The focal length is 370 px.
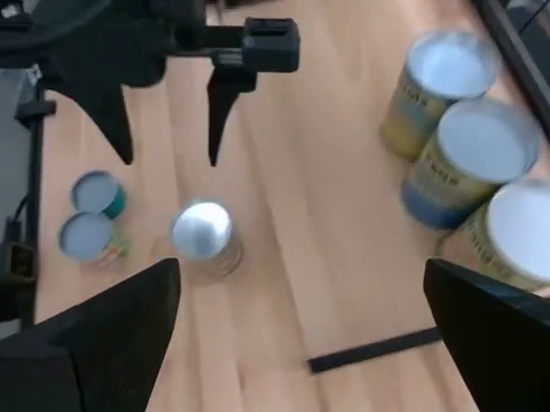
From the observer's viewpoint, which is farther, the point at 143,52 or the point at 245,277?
the point at 245,277

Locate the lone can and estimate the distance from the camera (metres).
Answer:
(206, 237), 0.393 metres

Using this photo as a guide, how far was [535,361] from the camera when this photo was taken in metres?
0.069

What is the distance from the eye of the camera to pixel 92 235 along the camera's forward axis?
17.49 inches

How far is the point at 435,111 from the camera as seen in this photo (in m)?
0.288

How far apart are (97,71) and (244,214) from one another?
34.1 cm

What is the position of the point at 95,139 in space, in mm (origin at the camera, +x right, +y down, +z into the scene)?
(-269, -101, 557)

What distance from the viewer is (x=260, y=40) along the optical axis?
20.3 cm

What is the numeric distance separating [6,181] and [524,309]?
1790mm

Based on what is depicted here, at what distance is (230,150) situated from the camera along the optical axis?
0.539 m

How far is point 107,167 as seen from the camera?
53.7 centimetres

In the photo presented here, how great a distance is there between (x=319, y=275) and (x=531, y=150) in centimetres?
18.1

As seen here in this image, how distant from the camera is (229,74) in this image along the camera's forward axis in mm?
221

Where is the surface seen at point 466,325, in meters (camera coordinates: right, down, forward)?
(0.046, 0.028, 0.088)

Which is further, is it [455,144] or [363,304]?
[363,304]

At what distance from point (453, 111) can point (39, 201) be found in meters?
0.529

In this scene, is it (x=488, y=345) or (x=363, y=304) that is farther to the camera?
(x=363, y=304)

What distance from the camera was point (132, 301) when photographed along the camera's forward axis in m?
0.076
